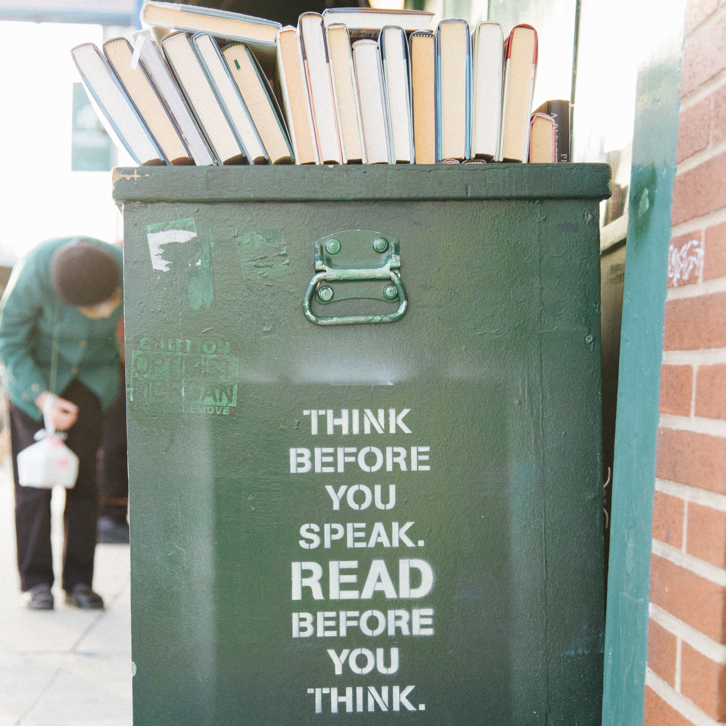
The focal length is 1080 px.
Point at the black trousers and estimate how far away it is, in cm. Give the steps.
Location: (74, 498)
Edge pixels: (49, 584), (71, 382)
Size in the image = √((71 - 49)² + (584 - 382)²) = 203 px
Physical size ≈ 75.3 cm
Depth = focal length · physical size / size in the image = 1080 · 75.3 / 203 = 400.6 cm
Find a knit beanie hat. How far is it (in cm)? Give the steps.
Location: (83, 273)
Edge pixels: (51, 257), (115, 290)
Size in the image = √((115 - 51)² + (290 - 257)²) = 72 px
Physical size ≈ 25.4 cm
Depth = focal length · physical size / size in the image = 1080 · 25.4 / 72 = 381.0 cm
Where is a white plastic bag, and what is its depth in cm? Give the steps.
Location: (48, 458)
Edge pixels: (47, 488), (49, 395)
Size in the image = √((49 - 47)² + (488 - 395)²) = 93 px
Physical size ≈ 31.4 cm
Depth = focal length · physical size / size in the image = 1080 · 31.4 / 93 = 364.6 cm
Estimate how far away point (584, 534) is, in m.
2.284
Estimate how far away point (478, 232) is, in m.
2.271
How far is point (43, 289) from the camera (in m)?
3.848
